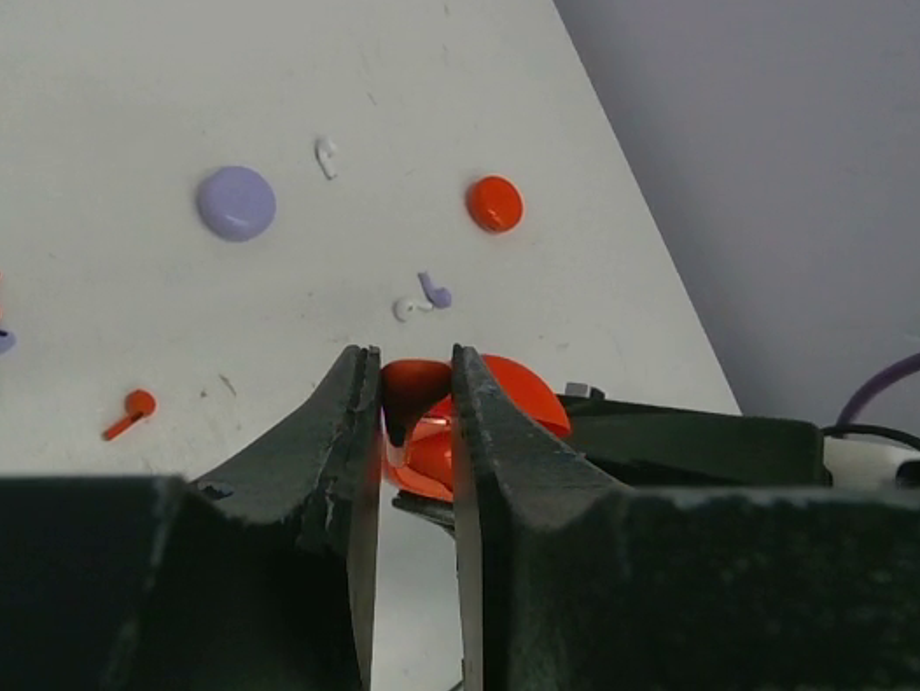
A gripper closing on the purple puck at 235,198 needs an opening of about 4.9 centimetres.
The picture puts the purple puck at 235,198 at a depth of 44.5 centimetres.
